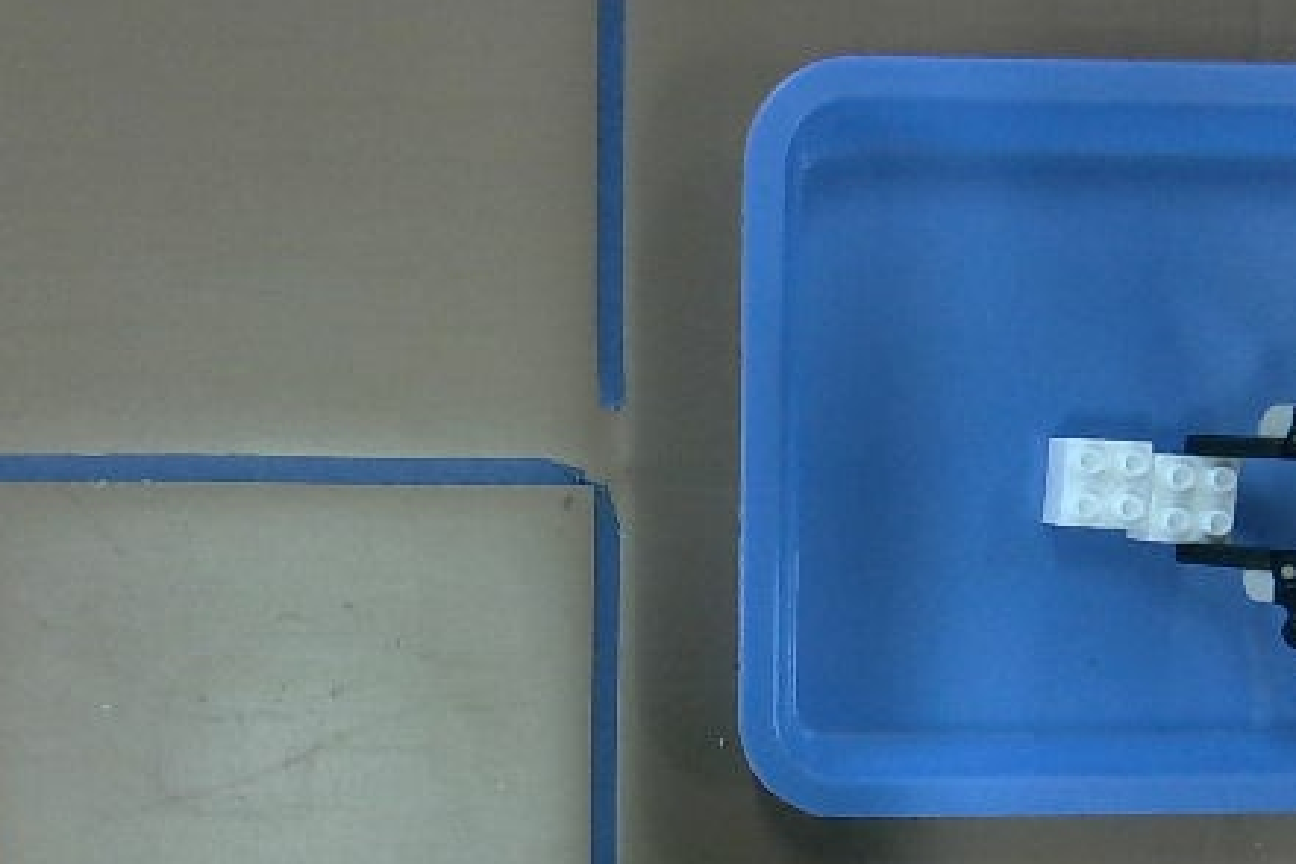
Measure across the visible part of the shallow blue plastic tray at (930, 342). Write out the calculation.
True size: about 26.4 cm
Edge pixels: (1157, 63), (1157, 809)
Size in pixels = 809 - 63 = 746 px
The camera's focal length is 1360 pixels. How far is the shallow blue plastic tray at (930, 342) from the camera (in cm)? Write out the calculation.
Depth = focal length * true size / size in pixels = 1360 * 26.4 / 746 = 48.1 cm
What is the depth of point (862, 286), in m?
0.50
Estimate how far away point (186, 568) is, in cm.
50.5
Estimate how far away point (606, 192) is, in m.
0.49
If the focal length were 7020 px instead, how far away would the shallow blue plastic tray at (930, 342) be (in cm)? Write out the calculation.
Depth = focal length * true size / size in pixels = 7020 * 26.4 / 746 = 248.4 cm
